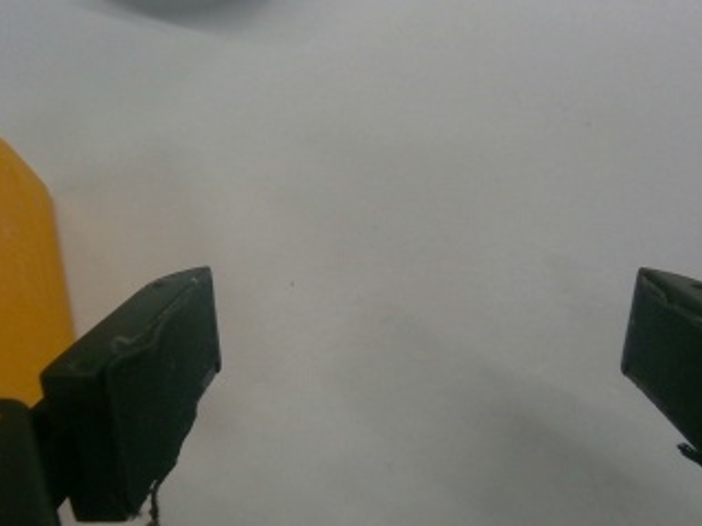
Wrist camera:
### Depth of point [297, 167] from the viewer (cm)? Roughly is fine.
Estimated at 17 cm.

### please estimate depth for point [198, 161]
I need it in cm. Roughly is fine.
Point [198, 161] sits about 18 cm away.

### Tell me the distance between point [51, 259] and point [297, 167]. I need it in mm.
My estimate is 83 mm.

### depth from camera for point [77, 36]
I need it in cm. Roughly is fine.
I'd say 23 cm.

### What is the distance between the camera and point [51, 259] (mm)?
151 mm, roughly.

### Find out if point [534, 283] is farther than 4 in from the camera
Yep

